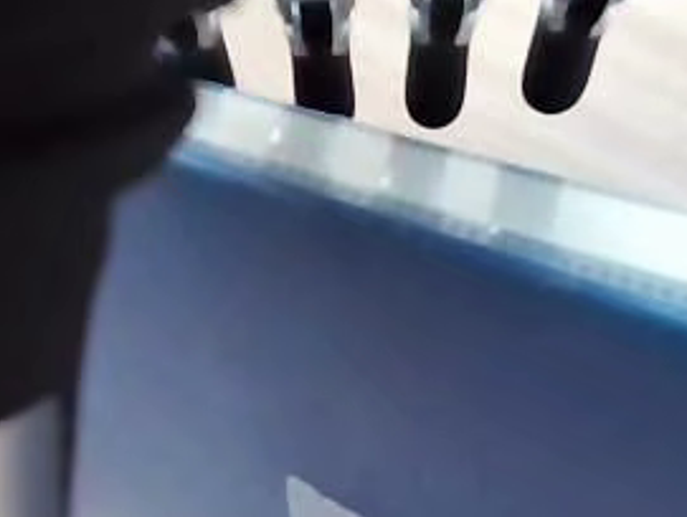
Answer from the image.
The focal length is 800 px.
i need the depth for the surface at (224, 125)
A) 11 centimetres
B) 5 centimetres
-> A)
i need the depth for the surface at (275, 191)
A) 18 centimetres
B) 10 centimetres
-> B)
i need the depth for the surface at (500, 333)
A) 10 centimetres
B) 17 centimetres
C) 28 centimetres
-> A)
